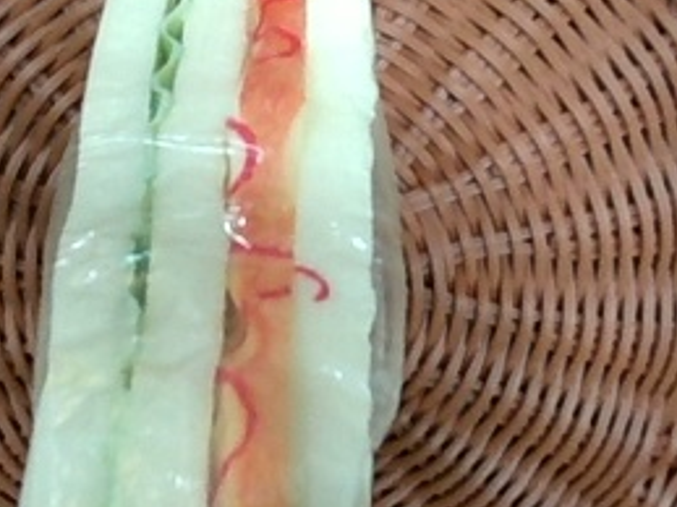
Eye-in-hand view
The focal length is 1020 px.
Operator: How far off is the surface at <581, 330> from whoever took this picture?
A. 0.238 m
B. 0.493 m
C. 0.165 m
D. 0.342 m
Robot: A.
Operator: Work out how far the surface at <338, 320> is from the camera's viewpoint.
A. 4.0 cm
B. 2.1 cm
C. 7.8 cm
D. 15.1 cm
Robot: D.
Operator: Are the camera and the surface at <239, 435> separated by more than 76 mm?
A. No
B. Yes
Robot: B.
